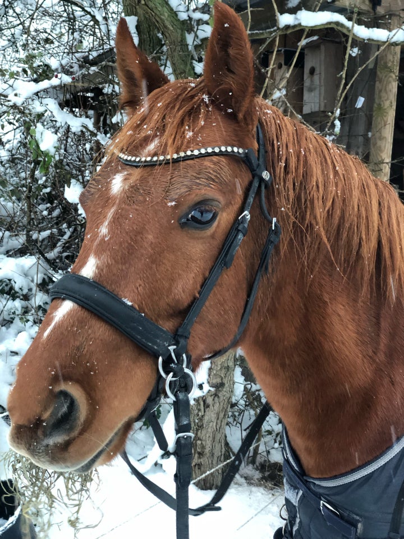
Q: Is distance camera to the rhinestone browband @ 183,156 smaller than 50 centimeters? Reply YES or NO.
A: NO
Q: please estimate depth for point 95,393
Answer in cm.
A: About 103.0 centimeters from the camera.
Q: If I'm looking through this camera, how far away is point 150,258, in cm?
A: Approximately 107.5 centimeters.
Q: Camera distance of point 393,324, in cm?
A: About 126.9 centimeters.
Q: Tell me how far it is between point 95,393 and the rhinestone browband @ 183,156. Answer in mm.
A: Estimated: 478 millimeters.
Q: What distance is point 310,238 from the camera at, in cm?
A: Somewhere near 123.2 centimeters.
